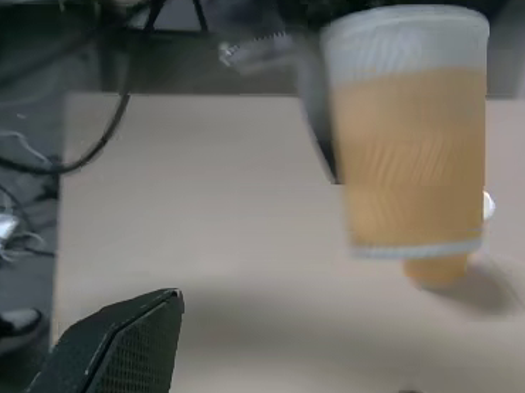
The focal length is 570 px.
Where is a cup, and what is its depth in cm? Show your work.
Location: (405, 65)
Edges: (398, 259), (405, 8)
Size in the image = √((405 - 398)² + (259 - 8)²) = 251 px
True size ≈ 8.7 cm
Depth = focal length · true size / size in the image = 570 · 8.7 / 251 = 19.8 cm
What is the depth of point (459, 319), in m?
0.482
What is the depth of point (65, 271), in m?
0.462
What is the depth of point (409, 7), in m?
0.186
